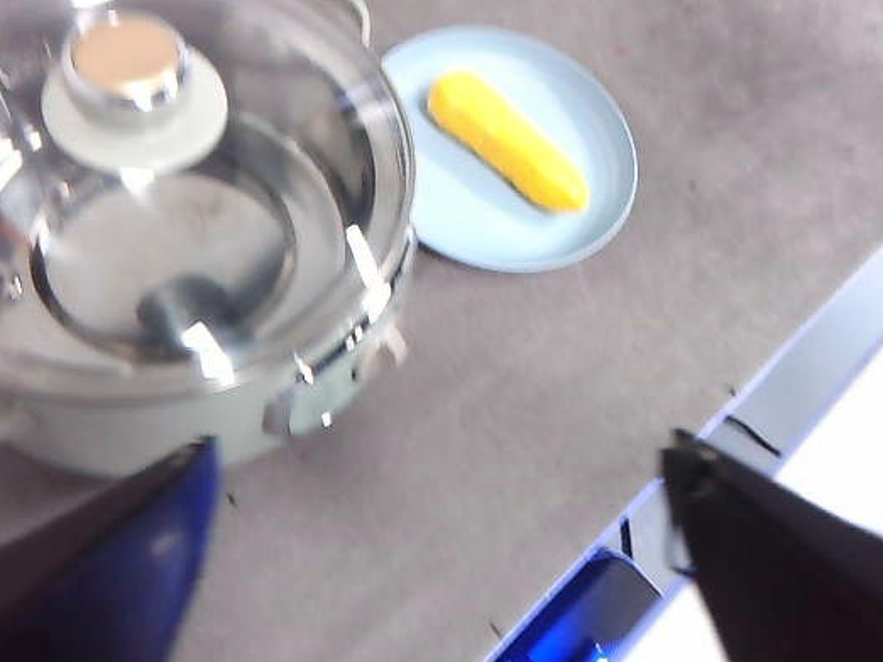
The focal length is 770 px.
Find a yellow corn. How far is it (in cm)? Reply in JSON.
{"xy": [506, 141], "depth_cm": 51.7}
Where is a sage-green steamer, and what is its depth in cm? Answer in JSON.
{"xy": [93, 422], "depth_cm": 30.9}
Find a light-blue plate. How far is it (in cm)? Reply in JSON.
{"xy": [591, 207], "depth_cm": 53.6}
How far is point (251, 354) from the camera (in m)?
0.315
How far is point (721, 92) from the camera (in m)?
0.619
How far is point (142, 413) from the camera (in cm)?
30.3
